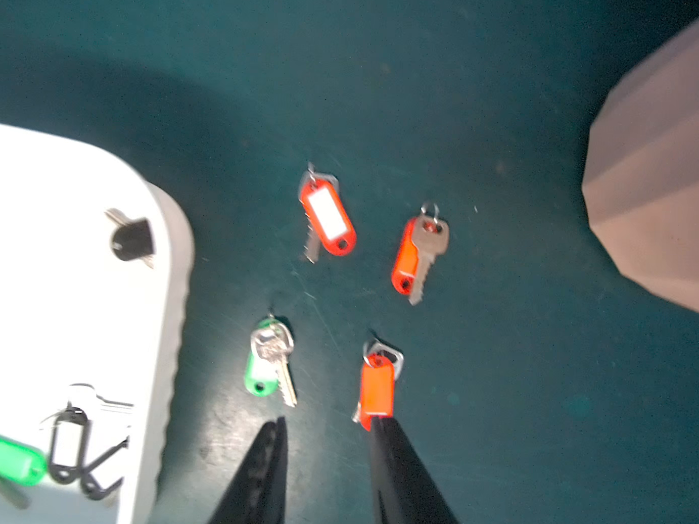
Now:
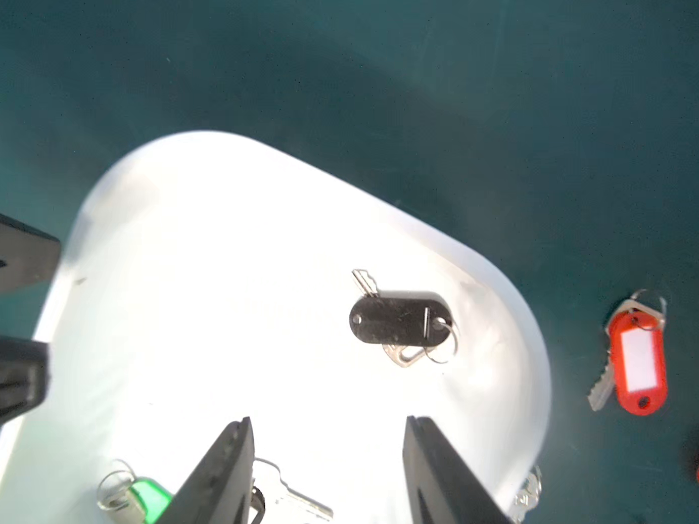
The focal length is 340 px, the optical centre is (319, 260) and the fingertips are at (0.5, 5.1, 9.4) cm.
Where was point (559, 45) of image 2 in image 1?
[203, 4]
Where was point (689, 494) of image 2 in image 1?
[396, 303]
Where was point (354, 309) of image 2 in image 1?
[112, 238]
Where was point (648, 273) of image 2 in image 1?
[317, 150]
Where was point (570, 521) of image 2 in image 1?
[327, 353]
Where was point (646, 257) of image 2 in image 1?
[312, 140]
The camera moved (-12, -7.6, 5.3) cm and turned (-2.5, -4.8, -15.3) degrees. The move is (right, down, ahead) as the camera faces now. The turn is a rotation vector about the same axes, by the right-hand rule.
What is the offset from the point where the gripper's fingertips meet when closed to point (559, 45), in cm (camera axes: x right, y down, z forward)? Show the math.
In image 1: (203, 4)
Lens distortion: small
With the camera's turn undone = (203, 4) rotated by (2.5, 4.8, 15.3) degrees = (304, -34)
Parallax in x = 304 - 559 = -255 px
Pixels from centre = 304 - 319 = -15 px
Depth = (focal length * move right - pixels from centre * move ahead) / parallax = (340 * (-12) - (-15) * 5.3) / (-255) = (-4080 - (-79.5)) / (-255) = -4000.5 / (-255) = 15.7 cm
Right of the camera: about 11.1 cm
Down from the camera: about -9.2 cm
From the fingertips = (right, down, depth) - fingertips = (11.1, -9.2, 15.7) - (0.5, 5.1, 9.4) = (10.6, -14.3, 6.3) cm
If I closed now, would that point be between the fingertips? no
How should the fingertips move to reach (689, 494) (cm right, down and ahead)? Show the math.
In image 1: (396, 303)
Lens distortion: small
With the camera's turn undone = (396, 303) rotated by (2.5, 4.8, 15.3) degrees = (413, 312)
Parallax in x = 413 - 689 = -276 px
Pixels from centre = 413 - 319 = 94 px
Depth = (focal length * move right - pixels from centre * move ahead) / parallax = (340 * (-12) - 94 * 5.3) / (-276) = (-4080 - 498.2) / (-276) = -4578.2 / (-276) = 16.6 cm
Right of the camera: about 18.1 cm
Down from the camera: about 10.7 cm
From the fingertips = (right, down, depth) - fingertips = (18.1, 10.7, 16.6) - (0.5, 5.1, 9.4) = (17.6, 5.6, 7.2) cm
If I closed now, would that point be between the fingertips? no
